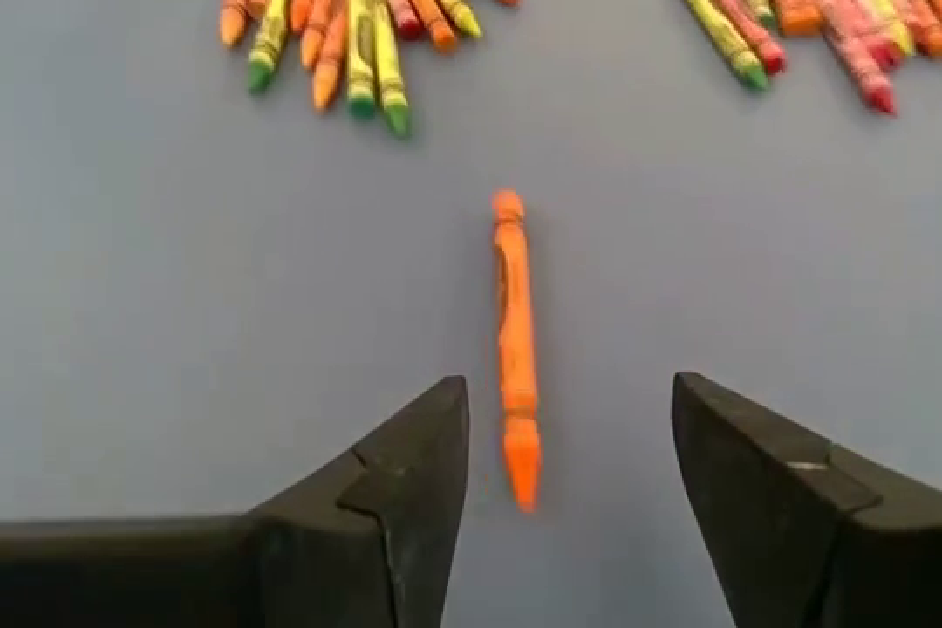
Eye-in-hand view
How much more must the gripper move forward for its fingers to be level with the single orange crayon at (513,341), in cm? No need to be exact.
4
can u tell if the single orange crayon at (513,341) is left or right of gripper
left
